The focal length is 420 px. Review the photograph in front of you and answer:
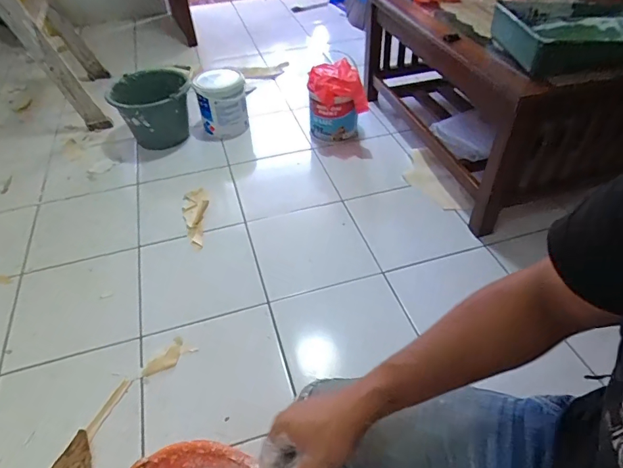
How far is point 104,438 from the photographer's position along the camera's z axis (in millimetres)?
810

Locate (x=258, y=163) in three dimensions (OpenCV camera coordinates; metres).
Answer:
(-0.193, -0.258, 1.547)

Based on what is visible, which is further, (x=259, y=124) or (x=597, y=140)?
(x=259, y=124)

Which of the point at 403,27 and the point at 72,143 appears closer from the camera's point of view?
the point at 403,27

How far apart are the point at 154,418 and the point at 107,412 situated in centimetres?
10.5

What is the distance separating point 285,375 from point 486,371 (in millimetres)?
549

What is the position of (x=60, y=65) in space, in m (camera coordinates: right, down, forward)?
(-0.853, -0.572, 1.436)

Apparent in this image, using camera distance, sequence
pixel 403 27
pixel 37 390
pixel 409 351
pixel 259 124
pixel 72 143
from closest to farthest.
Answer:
pixel 409 351 < pixel 37 390 < pixel 403 27 < pixel 72 143 < pixel 259 124

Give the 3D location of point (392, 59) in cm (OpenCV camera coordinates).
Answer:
(29.9, -64.2, 155.9)

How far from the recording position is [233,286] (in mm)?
1134

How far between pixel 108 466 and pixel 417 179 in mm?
1061

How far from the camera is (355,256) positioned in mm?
1170

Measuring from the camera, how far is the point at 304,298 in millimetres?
1024

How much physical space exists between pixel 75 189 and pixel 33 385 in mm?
656

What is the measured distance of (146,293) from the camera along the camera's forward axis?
107.6 cm

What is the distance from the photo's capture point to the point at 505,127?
0.95 meters

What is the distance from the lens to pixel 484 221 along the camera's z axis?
1.13 meters

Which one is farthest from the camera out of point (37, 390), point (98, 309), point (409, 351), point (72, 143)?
point (72, 143)

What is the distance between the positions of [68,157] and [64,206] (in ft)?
0.95

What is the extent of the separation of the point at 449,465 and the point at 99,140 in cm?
155.2

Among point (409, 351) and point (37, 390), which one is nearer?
point (409, 351)

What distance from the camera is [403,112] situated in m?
1.46

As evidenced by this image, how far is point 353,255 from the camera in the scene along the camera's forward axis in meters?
1.17
